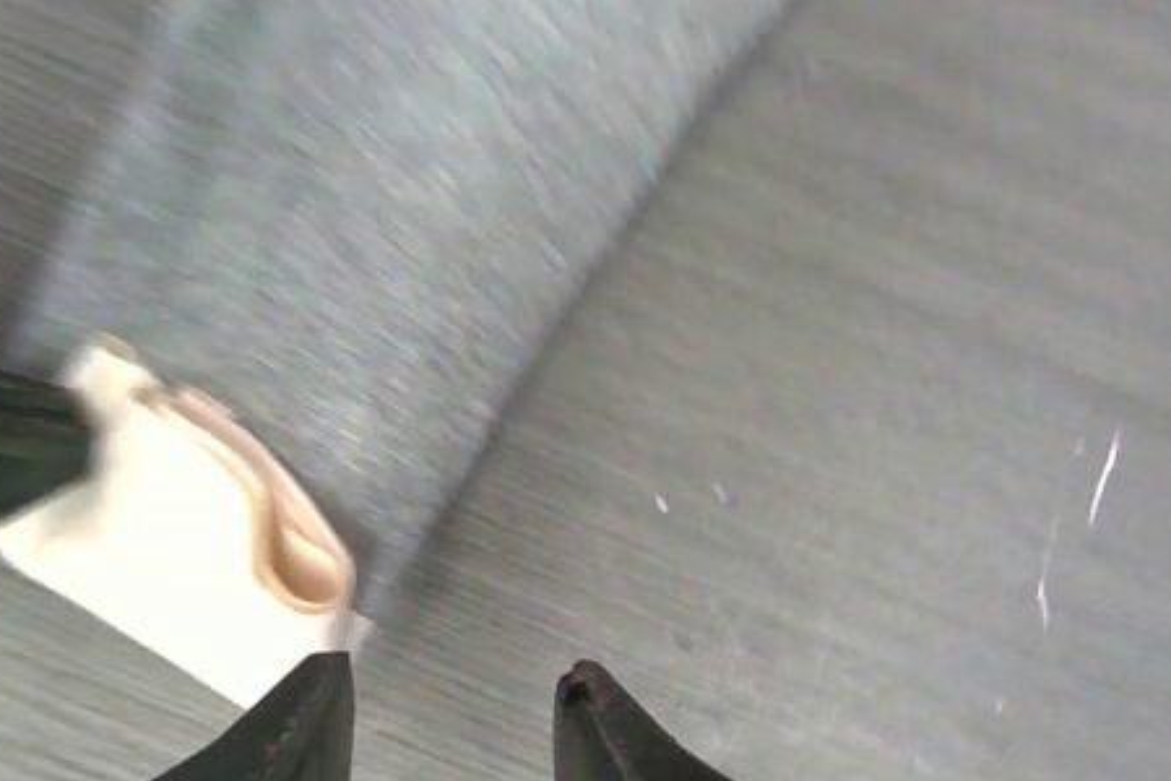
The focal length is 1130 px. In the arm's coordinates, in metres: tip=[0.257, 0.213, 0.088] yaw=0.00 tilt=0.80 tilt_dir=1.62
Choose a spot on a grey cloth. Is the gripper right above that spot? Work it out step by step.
Grey cloth: at (422, 89)
Where the gripper would land: (473, 605)
Error right in the image ≈ -0.009 m
Error up in the image ≈ 0.101 m
Image right, in the arm's axes = (cos(yaw), sin(yaw)) = (cos(0.00), sin(0.00)) = (1.000, 0.000)
Image up, in the arm's axes = (-sin(yaw), cos(yaw)) = (0.000, 1.000)
Move = error right · image right + error up · image up = -0.009 · (1.000, 0.000) + 0.101 · (0.000, 1.000) = (-0.009, 0.101) m
Goal = tip + move = (0.257, 0.213) + (-0.009, 0.101) = (0.248, 0.314) m
Distance to move = √((-0.009)² + 0.101²) = 0.101 m
Lined up (within 0.02 m)? 0.101 ≥ 0.02, so no
